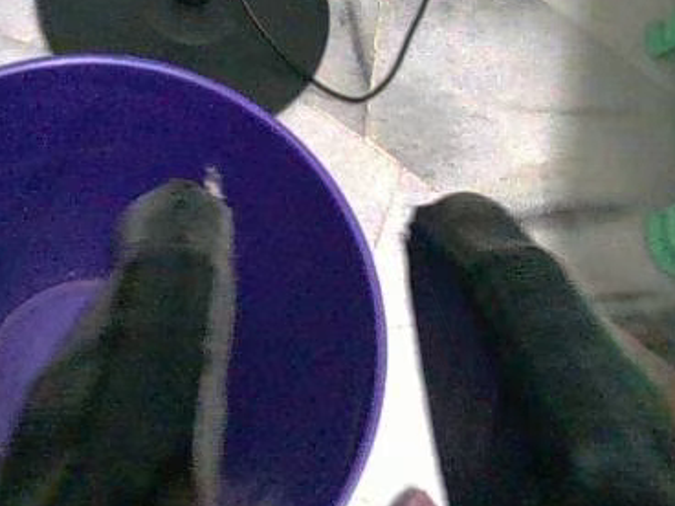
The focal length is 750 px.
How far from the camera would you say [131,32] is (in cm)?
65.6

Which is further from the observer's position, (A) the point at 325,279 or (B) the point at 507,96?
(B) the point at 507,96

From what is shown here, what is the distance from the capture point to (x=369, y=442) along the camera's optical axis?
1.167ft

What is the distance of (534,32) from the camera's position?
2.783ft

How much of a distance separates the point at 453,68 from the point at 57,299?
18.55 inches

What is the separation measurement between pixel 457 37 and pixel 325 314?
500 millimetres

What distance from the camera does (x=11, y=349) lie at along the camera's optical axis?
0.559 meters

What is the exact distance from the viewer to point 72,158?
408 millimetres

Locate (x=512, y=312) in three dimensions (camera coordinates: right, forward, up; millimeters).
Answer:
(16, 72, -5)

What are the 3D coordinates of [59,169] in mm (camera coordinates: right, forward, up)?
(-161, 414, 48)

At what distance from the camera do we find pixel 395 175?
29.00 inches

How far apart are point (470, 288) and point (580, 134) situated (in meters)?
0.805

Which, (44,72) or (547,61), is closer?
(44,72)

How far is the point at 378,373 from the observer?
371 mm

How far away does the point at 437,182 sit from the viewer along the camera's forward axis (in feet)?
2.463

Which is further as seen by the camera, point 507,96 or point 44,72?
point 507,96

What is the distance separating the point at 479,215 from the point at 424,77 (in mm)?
716
